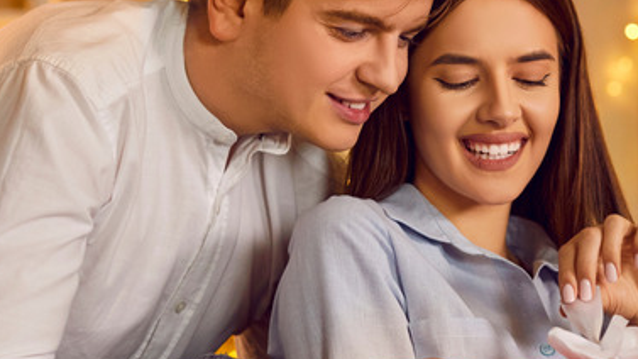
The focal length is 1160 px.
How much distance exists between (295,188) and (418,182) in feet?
0.52

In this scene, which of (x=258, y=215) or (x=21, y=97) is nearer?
(x=21, y=97)

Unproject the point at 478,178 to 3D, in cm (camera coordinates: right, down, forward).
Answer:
(19, 0, 136)

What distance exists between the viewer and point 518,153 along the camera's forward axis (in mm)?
1367

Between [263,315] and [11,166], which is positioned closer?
[11,166]

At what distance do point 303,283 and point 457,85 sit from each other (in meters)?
0.32

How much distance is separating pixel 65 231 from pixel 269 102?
0.29 m

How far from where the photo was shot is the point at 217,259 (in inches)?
54.4

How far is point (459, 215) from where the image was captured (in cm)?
141

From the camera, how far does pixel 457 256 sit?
1.33 meters

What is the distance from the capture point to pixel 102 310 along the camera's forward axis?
4.31 ft

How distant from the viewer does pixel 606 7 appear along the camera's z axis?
3662 millimetres

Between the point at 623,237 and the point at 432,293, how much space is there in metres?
0.21

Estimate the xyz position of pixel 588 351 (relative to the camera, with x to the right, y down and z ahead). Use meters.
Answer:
(0.23, 0.15, 1.00)

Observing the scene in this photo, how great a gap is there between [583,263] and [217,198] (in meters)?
0.44

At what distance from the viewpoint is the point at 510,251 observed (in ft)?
4.84

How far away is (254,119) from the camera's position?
132cm

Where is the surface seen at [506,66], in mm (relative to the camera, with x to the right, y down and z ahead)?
(218, -131, 1342)

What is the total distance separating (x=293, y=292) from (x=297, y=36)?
0.91 feet

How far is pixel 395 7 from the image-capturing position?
1233mm
